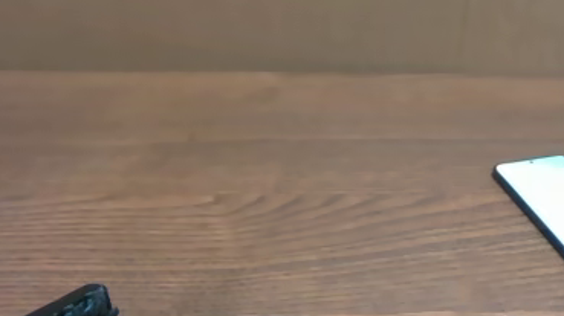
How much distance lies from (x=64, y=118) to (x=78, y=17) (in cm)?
16.0

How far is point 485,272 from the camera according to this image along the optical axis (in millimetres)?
320

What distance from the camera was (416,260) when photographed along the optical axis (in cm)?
33.5

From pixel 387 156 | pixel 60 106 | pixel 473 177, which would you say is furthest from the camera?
pixel 60 106

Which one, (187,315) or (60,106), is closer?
(187,315)

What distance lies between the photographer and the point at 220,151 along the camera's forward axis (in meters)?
0.47

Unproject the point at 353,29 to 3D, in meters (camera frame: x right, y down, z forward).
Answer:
(0.088, -0.156, 0.593)

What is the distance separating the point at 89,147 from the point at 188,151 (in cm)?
9.3

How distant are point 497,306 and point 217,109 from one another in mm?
349

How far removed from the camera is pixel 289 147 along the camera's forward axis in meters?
0.47

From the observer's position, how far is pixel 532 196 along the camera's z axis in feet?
1.22

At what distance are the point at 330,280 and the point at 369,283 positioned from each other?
0.03 meters

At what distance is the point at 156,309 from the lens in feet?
1.04

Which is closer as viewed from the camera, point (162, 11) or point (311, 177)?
point (311, 177)

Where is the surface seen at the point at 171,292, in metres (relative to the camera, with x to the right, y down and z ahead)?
(-0.067, 0.084, 0.328)

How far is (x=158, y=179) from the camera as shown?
43.6cm

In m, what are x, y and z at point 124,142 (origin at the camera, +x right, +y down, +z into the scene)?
(-0.145, -0.015, 0.492)

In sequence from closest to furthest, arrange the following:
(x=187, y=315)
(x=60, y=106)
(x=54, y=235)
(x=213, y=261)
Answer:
(x=187, y=315) → (x=213, y=261) → (x=54, y=235) → (x=60, y=106)

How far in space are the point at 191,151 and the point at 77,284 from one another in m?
0.17

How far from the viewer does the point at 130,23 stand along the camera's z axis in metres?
0.63

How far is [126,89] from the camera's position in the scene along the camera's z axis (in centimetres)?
59.5

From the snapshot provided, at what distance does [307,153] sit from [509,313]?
0.744 feet

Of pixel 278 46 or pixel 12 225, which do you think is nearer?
pixel 12 225
